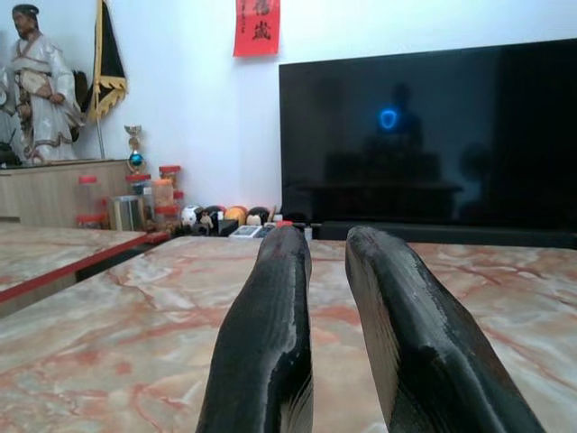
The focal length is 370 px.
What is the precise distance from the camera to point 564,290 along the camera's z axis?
1.742ft

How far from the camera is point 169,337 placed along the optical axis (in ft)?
1.437

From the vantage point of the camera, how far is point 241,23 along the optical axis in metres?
1.550

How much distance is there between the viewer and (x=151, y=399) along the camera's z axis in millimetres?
327

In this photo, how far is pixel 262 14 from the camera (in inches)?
59.76

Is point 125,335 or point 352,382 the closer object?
point 352,382

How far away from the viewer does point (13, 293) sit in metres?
0.632

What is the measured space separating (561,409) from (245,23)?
1.630 meters

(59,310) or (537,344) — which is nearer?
(537,344)

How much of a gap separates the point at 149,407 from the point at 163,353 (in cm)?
8.9

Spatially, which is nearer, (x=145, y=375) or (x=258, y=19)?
(x=145, y=375)

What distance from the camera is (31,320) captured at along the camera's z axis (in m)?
0.500

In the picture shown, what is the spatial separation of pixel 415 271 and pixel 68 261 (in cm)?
85.6

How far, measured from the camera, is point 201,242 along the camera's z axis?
894mm

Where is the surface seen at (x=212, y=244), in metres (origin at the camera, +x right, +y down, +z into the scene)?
(-0.183, 0.076, 0.870)

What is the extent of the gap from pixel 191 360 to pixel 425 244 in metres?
0.577

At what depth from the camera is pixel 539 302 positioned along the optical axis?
19.53 inches

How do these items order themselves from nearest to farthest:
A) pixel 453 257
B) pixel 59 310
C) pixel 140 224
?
pixel 59 310
pixel 453 257
pixel 140 224

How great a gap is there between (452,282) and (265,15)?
4.512 feet

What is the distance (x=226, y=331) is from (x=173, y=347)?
39.5 centimetres

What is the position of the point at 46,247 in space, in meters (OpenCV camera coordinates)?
(-0.597, 0.087, 0.889)

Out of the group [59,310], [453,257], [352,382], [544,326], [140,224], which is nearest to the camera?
[352,382]

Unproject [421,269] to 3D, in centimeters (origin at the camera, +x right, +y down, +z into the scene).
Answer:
(2.8, 1.2, 7.5)
